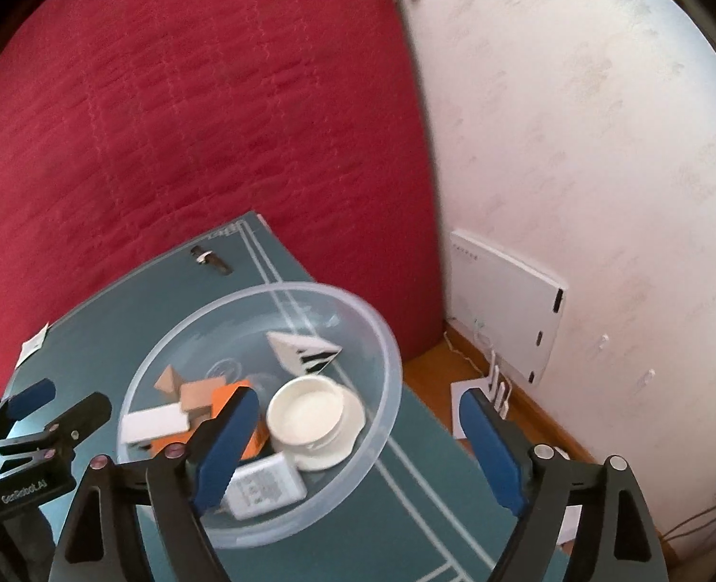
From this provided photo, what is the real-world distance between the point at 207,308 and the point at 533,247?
66.1cm

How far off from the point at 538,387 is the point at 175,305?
0.906 m

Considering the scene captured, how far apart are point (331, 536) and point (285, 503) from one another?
3.3 cm

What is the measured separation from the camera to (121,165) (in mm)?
443

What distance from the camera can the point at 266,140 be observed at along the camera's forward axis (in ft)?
1.890

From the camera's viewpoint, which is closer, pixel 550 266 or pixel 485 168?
pixel 550 266

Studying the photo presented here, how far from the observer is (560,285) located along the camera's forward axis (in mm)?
547

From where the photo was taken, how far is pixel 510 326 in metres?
0.746

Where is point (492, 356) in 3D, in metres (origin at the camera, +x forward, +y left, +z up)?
(0.861, -0.434, -0.205)

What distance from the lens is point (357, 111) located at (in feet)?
2.065

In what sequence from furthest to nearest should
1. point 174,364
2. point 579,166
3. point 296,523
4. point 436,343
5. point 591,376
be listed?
point 436,343 > point 591,376 > point 579,166 > point 174,364 > point 296,523

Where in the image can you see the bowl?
(384,348)

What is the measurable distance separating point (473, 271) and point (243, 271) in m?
0.660

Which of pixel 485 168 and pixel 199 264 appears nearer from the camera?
pixel 199 264

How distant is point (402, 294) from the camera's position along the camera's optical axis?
935mm

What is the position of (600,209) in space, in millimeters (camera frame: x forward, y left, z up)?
(396, -451, 161)

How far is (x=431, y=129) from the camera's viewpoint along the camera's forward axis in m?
0.736

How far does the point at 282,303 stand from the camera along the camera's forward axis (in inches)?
10.73
